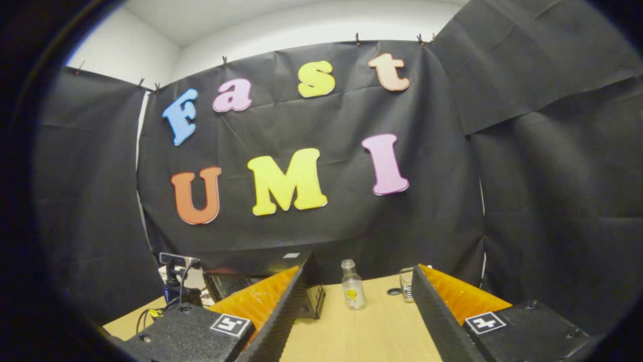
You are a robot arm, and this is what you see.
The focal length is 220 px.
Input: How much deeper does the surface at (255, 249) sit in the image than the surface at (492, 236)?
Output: Around 26.7 cm
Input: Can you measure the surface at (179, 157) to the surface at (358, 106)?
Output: Around 101.5 cm
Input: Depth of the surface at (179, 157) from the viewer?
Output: Around 102.4 cm
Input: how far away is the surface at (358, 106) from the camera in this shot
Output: Around 99.7 cm
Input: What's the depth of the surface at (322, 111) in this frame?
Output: Around 102.1 cm
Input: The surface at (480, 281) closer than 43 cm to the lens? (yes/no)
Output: No
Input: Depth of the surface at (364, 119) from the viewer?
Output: Around 98.8 cm
